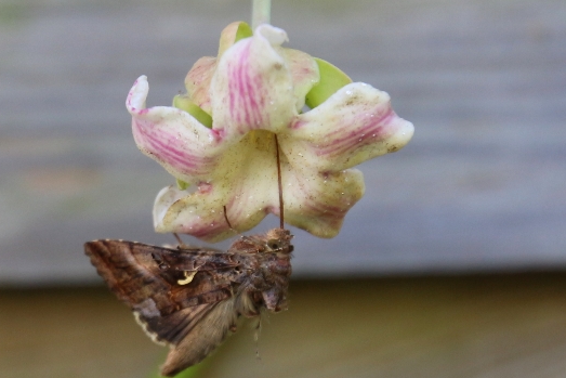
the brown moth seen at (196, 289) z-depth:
4.7 in
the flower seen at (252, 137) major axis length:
1.0 in
